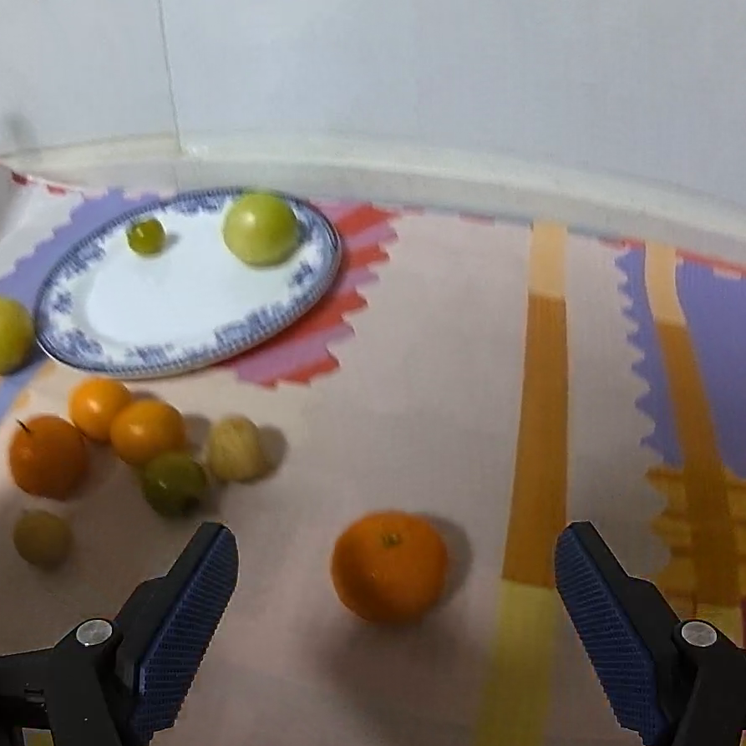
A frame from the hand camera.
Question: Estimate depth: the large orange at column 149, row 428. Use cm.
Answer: ~21 centimeters.

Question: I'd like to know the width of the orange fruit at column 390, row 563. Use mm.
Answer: ~40 millimeters.

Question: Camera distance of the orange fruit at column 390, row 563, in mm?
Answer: ~160 millimeters.

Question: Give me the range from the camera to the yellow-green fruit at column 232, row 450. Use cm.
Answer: ~20 centimeters.

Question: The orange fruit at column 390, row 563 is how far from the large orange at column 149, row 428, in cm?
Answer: ~12 centimeters.

